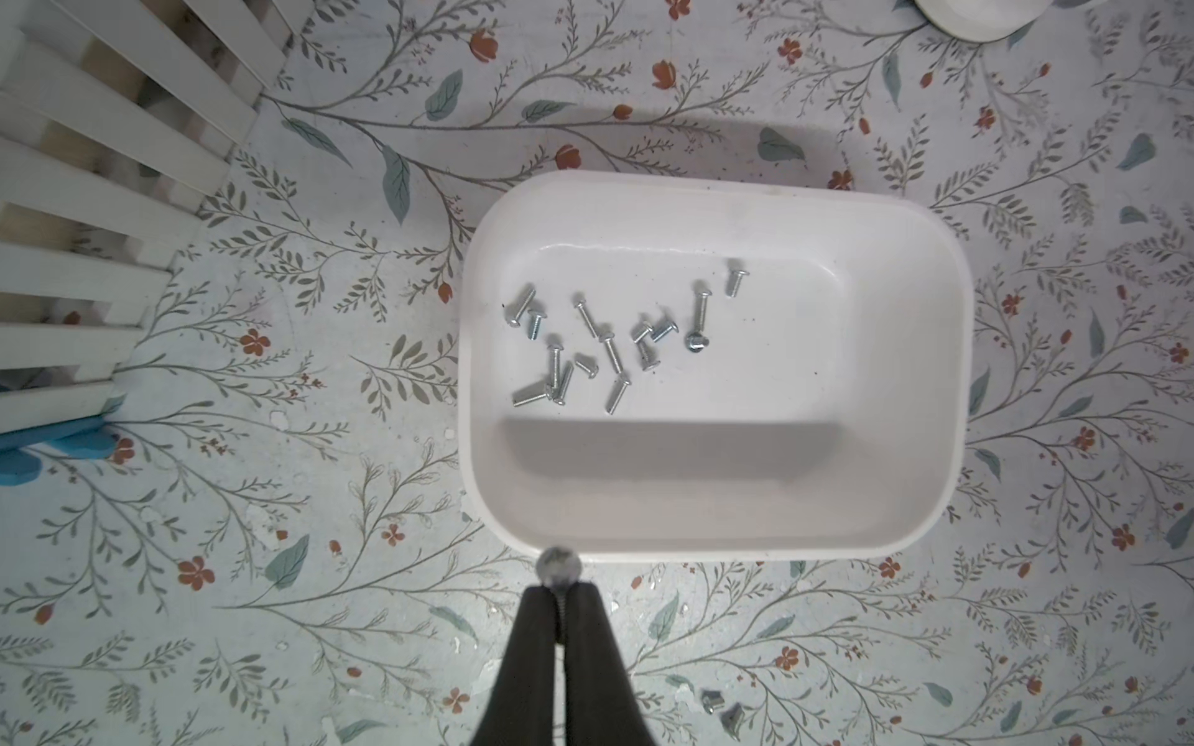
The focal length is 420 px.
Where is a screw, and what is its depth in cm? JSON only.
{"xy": [528, 296], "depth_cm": 24.1}
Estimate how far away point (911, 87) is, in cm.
25.7
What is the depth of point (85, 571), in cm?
23.0
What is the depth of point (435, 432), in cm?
24.6
